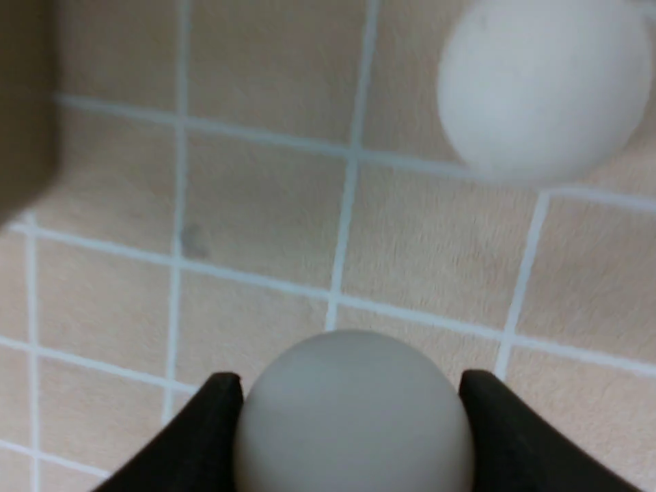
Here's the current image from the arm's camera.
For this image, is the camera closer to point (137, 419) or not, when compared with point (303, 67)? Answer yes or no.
No
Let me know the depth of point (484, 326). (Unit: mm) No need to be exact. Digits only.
163
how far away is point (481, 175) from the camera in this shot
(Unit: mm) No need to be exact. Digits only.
151
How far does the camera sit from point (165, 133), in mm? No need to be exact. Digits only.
166
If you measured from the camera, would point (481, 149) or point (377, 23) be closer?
point (481, 149)
